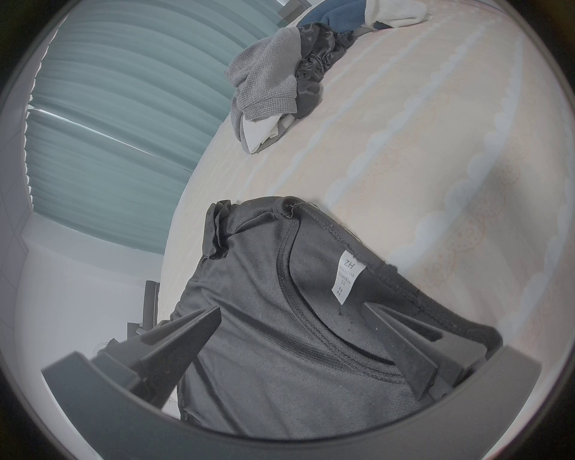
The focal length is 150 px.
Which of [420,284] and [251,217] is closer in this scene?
[420,284]

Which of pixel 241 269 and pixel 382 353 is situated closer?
pixel 382 353

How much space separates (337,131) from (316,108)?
0.078 m

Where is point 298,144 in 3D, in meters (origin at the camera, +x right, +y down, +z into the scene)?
(0.015, -0.111, 0.187)

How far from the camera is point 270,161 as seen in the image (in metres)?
0.224

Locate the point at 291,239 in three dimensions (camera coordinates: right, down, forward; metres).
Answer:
(0.004, 0.009, 0.148)

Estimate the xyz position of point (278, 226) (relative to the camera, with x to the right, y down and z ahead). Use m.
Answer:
(-0.009, -0.004, 0.165)

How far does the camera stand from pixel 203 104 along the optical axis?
0.963 m

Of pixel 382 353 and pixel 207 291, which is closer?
pixel 382 353

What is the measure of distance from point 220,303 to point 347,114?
28.5 cm

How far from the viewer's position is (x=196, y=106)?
3.131 feet

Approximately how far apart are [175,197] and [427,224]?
2019 mm

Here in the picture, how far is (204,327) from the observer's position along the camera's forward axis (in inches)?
2.89

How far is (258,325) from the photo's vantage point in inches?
5.41

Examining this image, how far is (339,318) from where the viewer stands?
96 millimetres

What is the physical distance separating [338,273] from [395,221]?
53mm

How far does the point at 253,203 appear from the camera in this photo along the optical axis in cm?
19.1

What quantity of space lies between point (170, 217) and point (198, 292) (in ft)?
6.413

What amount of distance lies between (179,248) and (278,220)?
0.606m

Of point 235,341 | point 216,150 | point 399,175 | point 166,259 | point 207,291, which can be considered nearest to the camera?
point 399,175

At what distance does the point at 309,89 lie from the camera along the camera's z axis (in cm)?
17.2

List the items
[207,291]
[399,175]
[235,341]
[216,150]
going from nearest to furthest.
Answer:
[399,175] < [235,341] < [207,291] < [216,150]

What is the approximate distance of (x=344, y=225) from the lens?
115 millimetres
